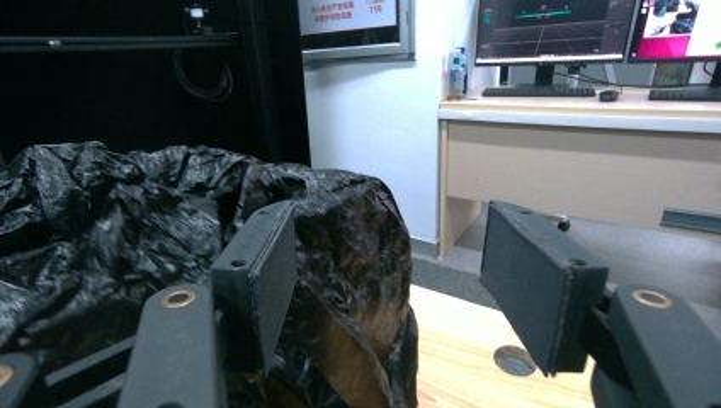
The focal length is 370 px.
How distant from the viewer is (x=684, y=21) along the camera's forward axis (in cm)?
128.6

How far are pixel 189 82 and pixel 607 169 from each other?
5.265 ft

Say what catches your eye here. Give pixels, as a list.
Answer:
- bag [109,221]

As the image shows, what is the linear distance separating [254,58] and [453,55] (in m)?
0.81

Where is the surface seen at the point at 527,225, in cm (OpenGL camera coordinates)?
(4.0, -0.5, -8.7)

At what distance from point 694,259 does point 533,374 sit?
1724 millimetres

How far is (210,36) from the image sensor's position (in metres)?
1.45

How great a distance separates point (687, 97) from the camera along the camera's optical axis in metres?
1.25

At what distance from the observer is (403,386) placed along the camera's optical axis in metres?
0.24

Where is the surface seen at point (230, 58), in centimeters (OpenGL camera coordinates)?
(-55.4, 62.4, -157.9)

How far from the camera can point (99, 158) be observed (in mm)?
218

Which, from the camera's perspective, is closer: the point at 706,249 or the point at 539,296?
the point at 539,296

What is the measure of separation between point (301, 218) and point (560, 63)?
1.76 m

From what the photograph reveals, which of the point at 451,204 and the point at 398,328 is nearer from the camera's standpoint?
the point at 398,328

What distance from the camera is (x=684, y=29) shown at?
129.4cm

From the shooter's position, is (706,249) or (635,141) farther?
(706,249)

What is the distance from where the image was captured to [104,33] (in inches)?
47.97

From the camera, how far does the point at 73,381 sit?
0.200 ft
